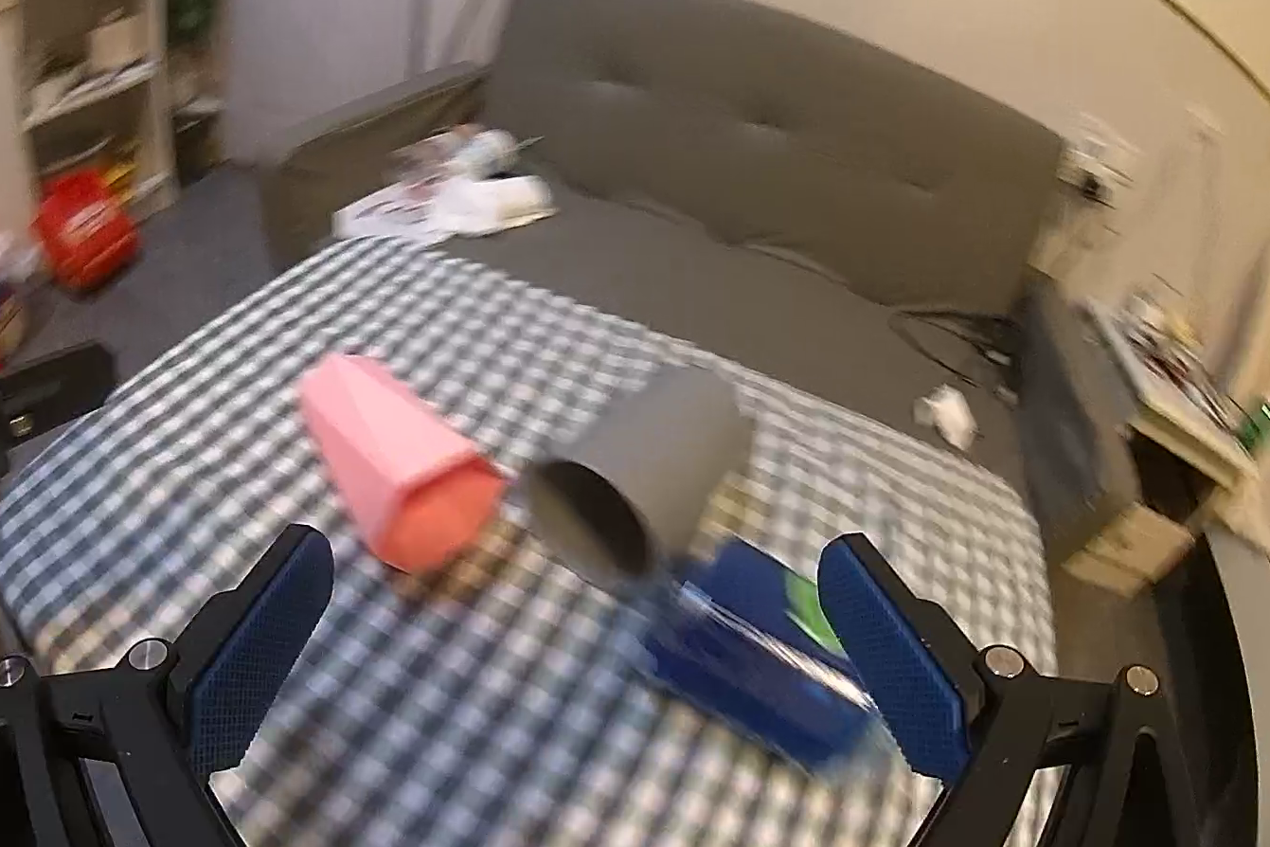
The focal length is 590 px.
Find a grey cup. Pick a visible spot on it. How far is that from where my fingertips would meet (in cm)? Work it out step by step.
Where the fingertips would meet: pixel (584, 524), depth: about 12.9 cm
Grey cup: pixel (654, 462), depth: about 23.0 cm
Forward = object depth - fingertip depth = 23.0 - 12.9 = 10.1 cm
Right of the fingertips: about 2.9 cm
Down from the fingertips: about 0.3 cm
Straight-line distance = sqrt(forward^2 + right^2 + down^2) = sqrt(10.1^2 + 2.9^2 + 0.3^2) = 10.5 cm
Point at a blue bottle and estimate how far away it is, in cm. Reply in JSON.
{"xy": [754, 661], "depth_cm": 17.6}
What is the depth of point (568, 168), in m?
1.120
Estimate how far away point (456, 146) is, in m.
1.049
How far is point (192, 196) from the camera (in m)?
1.535
